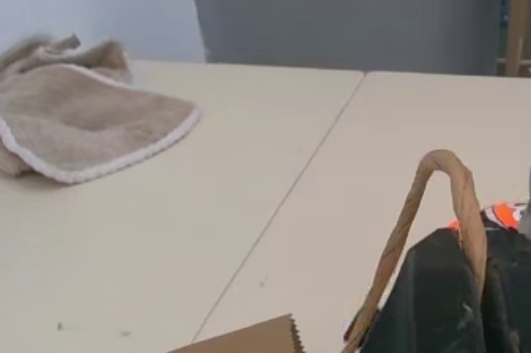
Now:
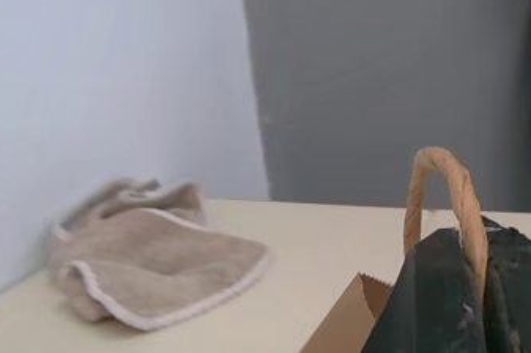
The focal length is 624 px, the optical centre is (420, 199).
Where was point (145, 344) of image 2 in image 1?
[68, 196]
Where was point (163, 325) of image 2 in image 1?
[86, 178]
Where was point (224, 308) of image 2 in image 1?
[149, 163]
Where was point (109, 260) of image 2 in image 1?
[26, 115]
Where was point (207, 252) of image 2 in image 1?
[131, 110]
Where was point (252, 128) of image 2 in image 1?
out of view
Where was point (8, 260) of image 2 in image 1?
out of view
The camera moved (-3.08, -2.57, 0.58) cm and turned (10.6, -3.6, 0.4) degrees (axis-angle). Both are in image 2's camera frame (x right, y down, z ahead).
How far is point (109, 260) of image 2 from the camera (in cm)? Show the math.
In image 1: (26, 115)
Lens distortion: too large to triangulate
Depth ≈ 56.9 cm
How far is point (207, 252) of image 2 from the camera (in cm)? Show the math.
In image 1: (131, 110)
Lens distortion: small
Corrected for the turn = (131, 110) rotated by (-10.6, 3.6, -0.4) degrees = (179, 229)
Disparity in x = 179 - 207 = -28 px
Pixels from centre = 179 - 420 = -241 px
Depth = (focal length * move right - pixels from centre * move ahead) / disparity = (624 * (-3.08) - (-241) * 0.58) / (-28) = (-1921.92 - (-139.78)) / (-28) = -1782.14 / (-28) = 63.6 cm
